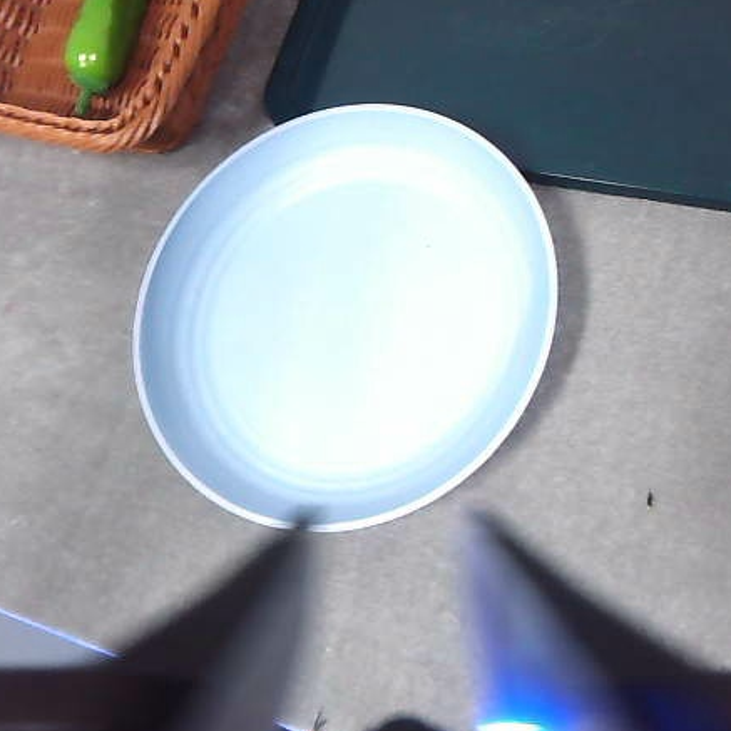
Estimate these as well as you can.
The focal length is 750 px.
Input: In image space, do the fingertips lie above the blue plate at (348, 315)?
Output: nope
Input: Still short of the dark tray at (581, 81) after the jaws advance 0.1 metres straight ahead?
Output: yep
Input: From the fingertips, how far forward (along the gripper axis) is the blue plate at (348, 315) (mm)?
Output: 243 millimetres
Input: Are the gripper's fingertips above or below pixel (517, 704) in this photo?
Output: above
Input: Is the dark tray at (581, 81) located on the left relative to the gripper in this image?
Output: nope
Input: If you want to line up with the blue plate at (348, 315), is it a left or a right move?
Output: left
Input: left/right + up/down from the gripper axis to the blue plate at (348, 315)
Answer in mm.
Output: left: 22 millimetres and down: 30 millimetres
